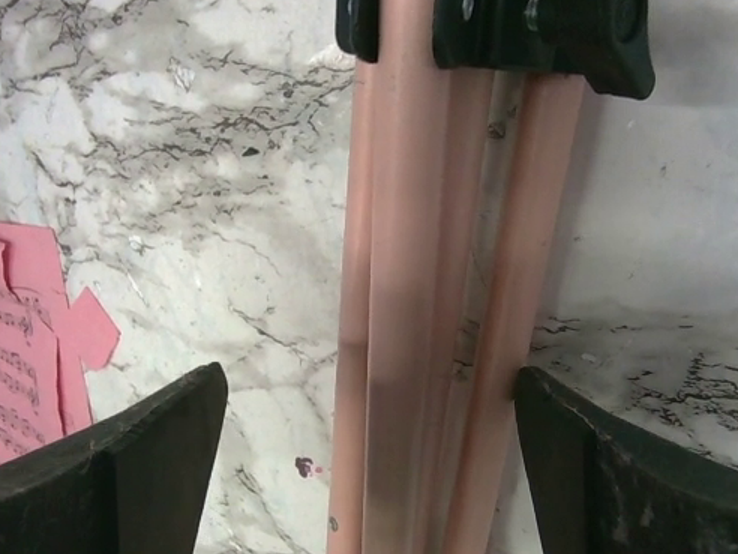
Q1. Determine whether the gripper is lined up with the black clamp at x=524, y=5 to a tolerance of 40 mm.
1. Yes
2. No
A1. 2.

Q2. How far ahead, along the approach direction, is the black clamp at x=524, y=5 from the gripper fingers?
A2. 0.6 in.

